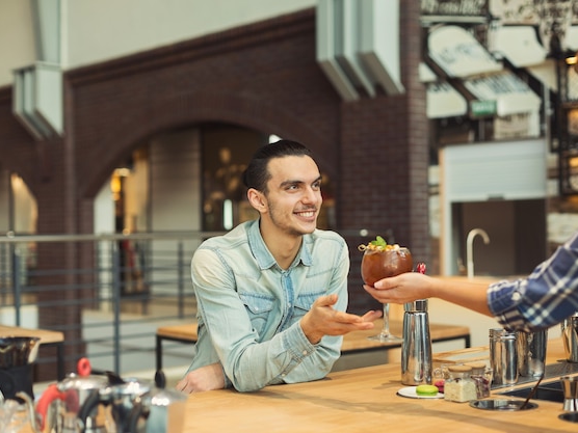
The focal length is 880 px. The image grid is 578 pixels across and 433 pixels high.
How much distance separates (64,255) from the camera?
1036cm

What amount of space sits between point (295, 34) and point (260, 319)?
5.62 m

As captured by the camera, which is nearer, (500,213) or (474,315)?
(474,315)

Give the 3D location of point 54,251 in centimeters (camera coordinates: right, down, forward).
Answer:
(-282, 43, 1057)

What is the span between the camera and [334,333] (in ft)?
6.87

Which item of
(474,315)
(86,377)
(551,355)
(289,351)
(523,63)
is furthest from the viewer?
(523,63)

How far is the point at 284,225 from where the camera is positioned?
251cm

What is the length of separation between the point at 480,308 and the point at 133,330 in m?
7.99

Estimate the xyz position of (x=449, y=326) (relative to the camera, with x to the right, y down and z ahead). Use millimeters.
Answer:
(755, 518, 4109)

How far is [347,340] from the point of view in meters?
3.44

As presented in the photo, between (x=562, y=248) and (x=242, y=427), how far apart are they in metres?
0.74

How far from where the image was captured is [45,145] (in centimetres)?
1081

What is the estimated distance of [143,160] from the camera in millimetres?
11513

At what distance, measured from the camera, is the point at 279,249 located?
2547mm

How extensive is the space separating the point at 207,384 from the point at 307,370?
0.91ft

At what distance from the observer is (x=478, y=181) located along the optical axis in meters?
6.81

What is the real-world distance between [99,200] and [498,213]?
17.8 feet

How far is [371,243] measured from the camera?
208cm

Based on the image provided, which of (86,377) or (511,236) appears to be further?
(511,236)

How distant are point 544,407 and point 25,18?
10.6 metres

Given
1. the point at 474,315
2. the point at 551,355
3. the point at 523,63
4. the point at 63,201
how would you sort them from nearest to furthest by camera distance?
the point at 551,355
the point at 474,315
the point at 523,63
the point at 63,201

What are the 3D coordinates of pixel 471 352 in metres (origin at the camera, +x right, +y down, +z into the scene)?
(0.54, 0.40, 2.59)

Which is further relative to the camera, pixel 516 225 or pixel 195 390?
pixel 516 225
